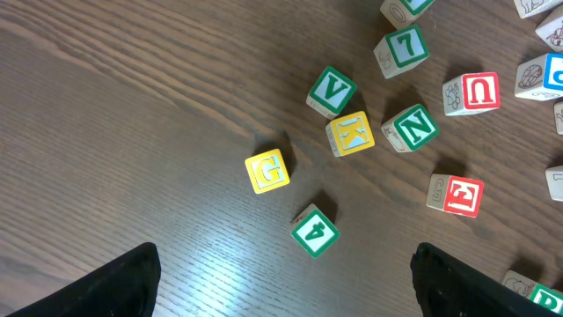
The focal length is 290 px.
Listing the green block at (417, 128) and the yellow block at (266, 170) by position from left to right, someone accidentally reversed the order. Which ended up last, the green block at (417, 128) or the yellow block at (266, 170)? the yellow block
When handing tools across in bottom-to-top image order, which of the green block at (417, 128) or the green-edged block at (315, 233) passes over last? the green block
If I drag the green block at (417, 128) straight toward the yellow block at (266, 170), which way does it move in the image, left or right? left
